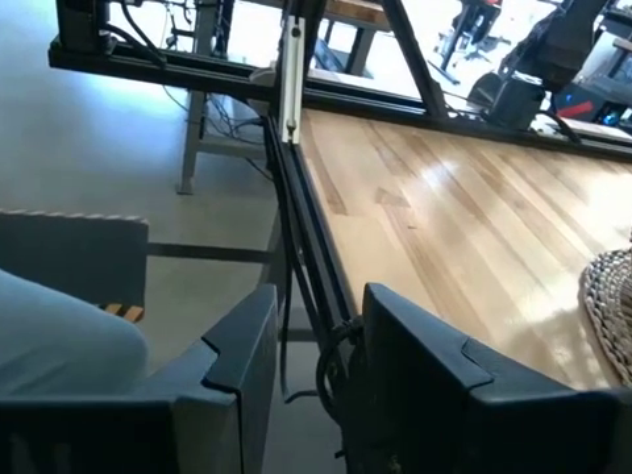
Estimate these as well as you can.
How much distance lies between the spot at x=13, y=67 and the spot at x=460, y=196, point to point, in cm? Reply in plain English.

The direct distance between the spot at x=13, y=67 and the spot at x=460, y=196 works out to 267.7 cm.

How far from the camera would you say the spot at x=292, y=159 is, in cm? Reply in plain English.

In this image, the depth of the spot at x=292, y=159 is roughly 44.6 cm.

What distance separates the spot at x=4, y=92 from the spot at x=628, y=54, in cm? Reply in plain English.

The straight-line distance between the spot at x=4, y=92 and the spot at x=628, y=54 is 434.2 cm.

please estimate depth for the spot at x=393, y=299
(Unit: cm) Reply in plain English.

Along the camera's viewing axis, the spot at x=393, y=299 is 9.6 cm out.

